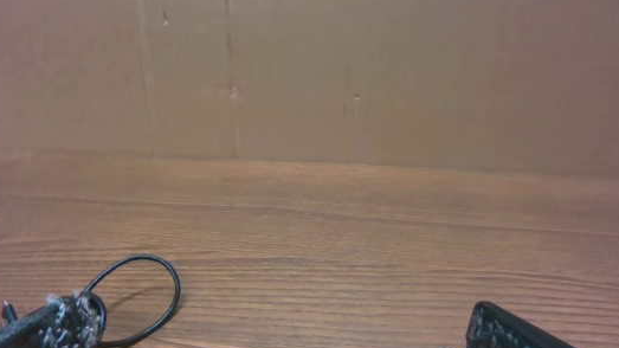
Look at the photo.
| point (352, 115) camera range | 23.8 inches |
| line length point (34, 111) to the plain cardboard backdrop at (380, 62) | 23.3 inches |
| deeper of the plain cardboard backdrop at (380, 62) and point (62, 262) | the plain cardboard backdrop at (380, 62) |
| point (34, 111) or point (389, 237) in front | point (389, 237) |
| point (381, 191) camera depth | 21.7 inches |
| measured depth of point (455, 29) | 21.5 inches |
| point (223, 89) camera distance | 23.7 inches |
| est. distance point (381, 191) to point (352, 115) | 5.2 inches |
